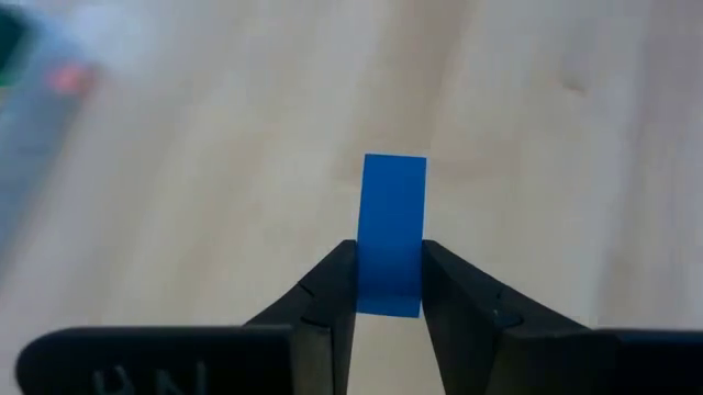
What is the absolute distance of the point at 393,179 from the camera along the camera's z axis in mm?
111

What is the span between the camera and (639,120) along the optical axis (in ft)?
0.61

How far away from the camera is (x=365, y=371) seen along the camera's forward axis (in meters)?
0.17

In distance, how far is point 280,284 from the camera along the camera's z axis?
0.19 m

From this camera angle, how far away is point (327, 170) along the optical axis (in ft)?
0.66

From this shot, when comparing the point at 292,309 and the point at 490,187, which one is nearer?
the point at 292,309

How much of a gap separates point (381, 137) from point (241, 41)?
12.2 cm

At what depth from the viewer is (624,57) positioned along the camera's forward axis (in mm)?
197

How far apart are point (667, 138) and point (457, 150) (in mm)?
106

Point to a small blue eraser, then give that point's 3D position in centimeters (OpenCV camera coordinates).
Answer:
[392,214], at (1.1, 0.4, 10.7)

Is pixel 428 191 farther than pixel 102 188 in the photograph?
No

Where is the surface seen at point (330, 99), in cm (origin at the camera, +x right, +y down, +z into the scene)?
(-1.5, -6.2, 21.6)

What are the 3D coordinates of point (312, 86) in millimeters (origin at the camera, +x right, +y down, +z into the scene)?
(-26, -71, 221)

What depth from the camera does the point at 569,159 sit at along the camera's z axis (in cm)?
18.5

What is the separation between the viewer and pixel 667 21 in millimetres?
200

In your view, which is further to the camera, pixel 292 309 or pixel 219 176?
pixel 219 176

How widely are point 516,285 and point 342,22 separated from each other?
7.47 inches

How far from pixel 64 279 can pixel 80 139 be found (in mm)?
92
